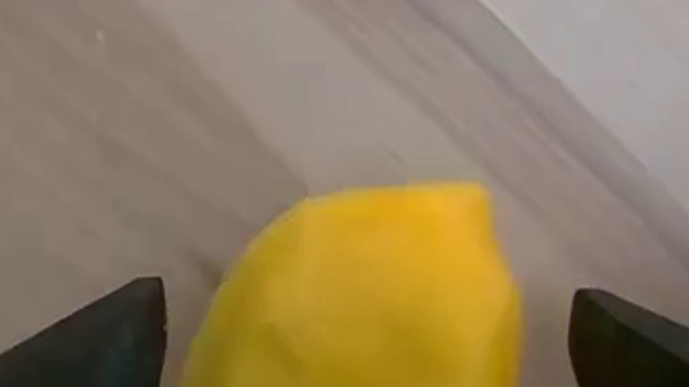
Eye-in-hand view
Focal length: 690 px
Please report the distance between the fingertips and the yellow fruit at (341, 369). Close to 28 mm.
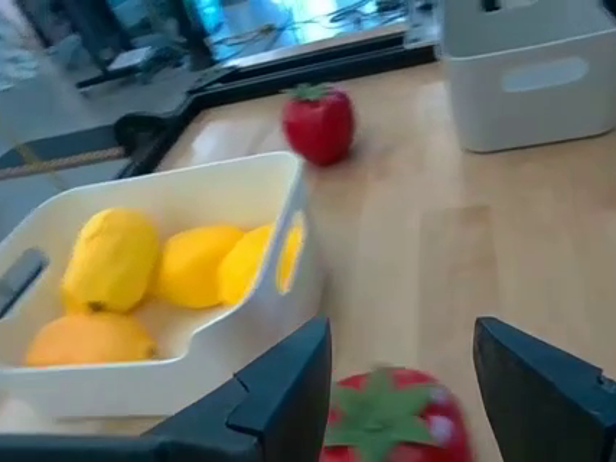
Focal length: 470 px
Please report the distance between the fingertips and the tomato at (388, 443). Close to 57 mm.
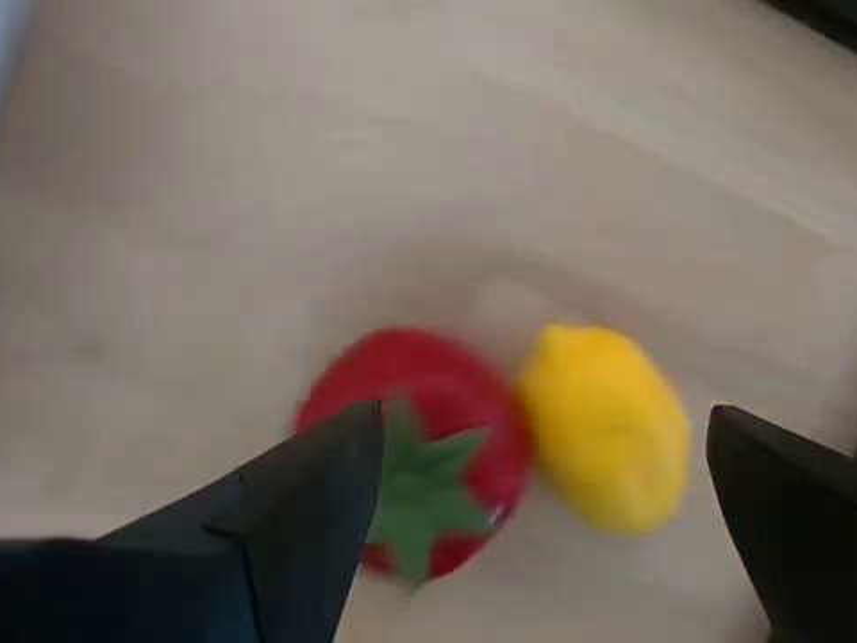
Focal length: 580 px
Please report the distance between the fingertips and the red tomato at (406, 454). Close to 50 mm.
